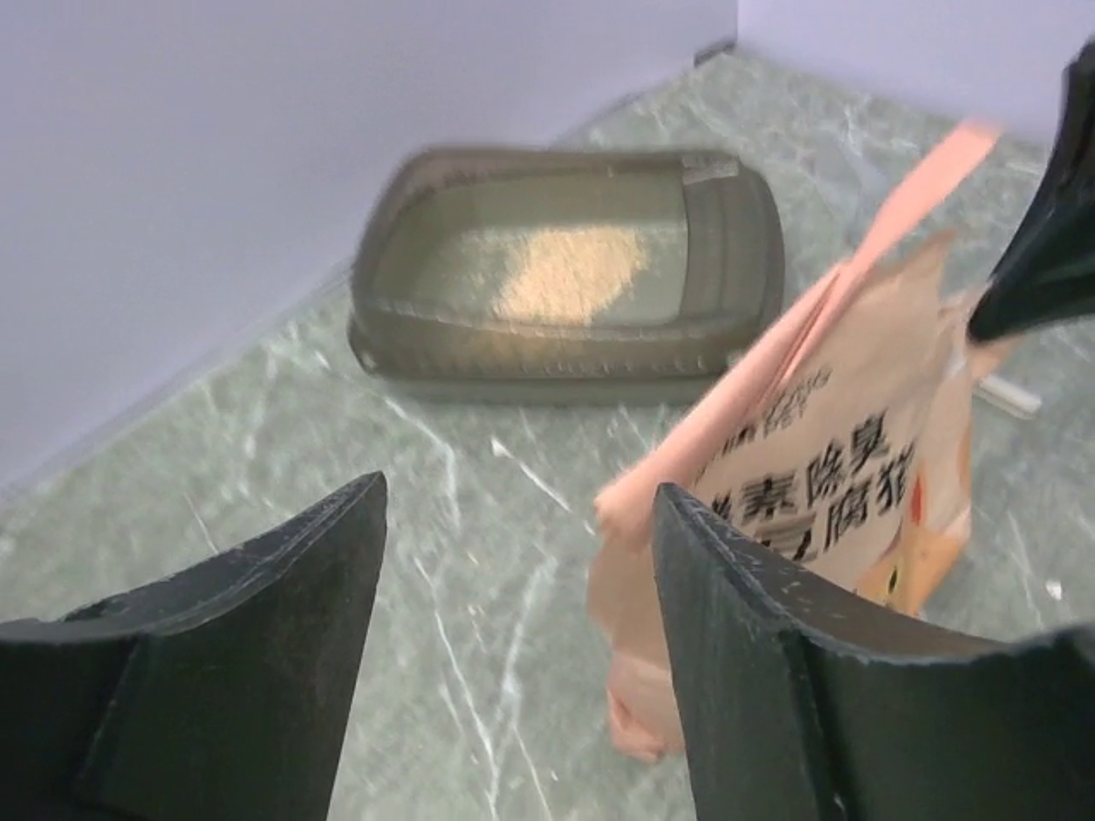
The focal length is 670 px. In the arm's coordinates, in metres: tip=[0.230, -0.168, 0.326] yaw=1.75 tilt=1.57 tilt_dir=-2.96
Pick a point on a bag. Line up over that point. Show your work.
Bag: pixel (827, 445)
Where the gripper would land: (630, 782)
Gap right in the image ≈ 0.093 m
Gap up in the image ≈ 0.065 m
Image right, in the arm's axes = (cos(yaw), sin(yaw)) = (cos(1.75), sin(1.75)) = (-0.178, 0.984)
Image up, in the arm's axes = (-sin(yaw), cos(yaw)) = (-0.984, -0.178)
Move = gap right × image right + gap up × image up = 0.093 × (-0.178, 0.984) + 0.065 × (-0.984, -0.178) = (-0.081, 0.080) m
New position = tip + move = (0.230, -0.168) + (-0.081, 0.080) = (0.149, -0.088) m
Distance to move = √((-0.081)² + 0.080²) = 0.114 m
Lined up to begin with (within 0.02 m)? 0.114 ≥ 0.02, so no
